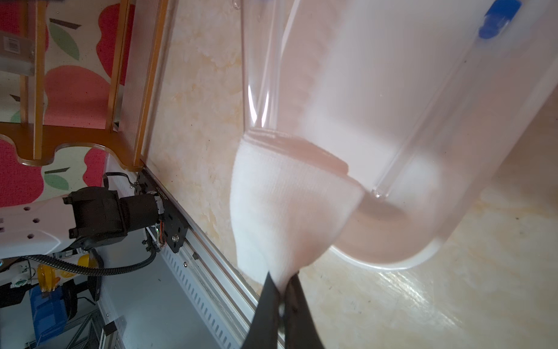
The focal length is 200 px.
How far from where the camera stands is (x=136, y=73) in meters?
0.442

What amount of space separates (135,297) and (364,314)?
0.586 metres

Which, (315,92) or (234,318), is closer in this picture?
(315,92)

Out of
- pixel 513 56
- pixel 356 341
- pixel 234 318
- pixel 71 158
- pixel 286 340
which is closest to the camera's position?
pixel 286 340

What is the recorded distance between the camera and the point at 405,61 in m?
0.175

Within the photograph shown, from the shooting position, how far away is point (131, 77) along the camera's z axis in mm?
463

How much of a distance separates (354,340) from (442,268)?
119 mm

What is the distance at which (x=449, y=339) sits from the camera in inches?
7.04

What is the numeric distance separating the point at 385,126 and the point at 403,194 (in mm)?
60

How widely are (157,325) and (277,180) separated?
581 millimetres

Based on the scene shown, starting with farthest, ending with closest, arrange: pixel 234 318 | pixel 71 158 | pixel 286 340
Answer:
1. pixel 71 158
2. pixel 234 318
3. pixel 286 340

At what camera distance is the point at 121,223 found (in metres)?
0.352

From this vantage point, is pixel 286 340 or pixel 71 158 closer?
pixel 286 340

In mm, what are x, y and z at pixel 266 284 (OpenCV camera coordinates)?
(-5, 41, 83)

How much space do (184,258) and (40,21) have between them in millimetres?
404

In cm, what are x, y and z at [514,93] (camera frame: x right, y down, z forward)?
(16.7, -5.4, 14.1)

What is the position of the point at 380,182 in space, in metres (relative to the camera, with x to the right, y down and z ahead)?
(0.097, 0.006, 0.195)

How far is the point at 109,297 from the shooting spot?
64.8cm

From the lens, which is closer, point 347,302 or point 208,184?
point 347,302

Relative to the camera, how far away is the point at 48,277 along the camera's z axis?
65.8cm

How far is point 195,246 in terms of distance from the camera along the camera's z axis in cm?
37.9

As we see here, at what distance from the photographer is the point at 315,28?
0.186 metres

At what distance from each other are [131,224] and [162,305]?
0.205 m
